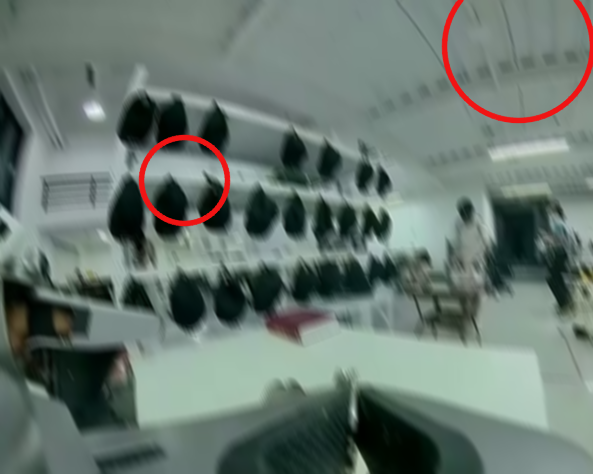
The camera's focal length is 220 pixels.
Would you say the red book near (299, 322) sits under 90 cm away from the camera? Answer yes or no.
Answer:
Yes.
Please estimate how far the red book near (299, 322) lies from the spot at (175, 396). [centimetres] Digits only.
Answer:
38
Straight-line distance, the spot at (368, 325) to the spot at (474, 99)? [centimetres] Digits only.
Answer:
308
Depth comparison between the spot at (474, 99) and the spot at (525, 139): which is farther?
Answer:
spot at (525, 139)
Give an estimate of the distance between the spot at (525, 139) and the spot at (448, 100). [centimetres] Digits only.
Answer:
202
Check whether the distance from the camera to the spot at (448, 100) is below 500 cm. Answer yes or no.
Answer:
Yes.
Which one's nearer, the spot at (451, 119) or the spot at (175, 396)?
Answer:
spot at (175, 396)
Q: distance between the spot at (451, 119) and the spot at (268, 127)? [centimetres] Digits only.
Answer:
266
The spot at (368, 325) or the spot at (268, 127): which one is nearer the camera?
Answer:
spot at (268, 127)
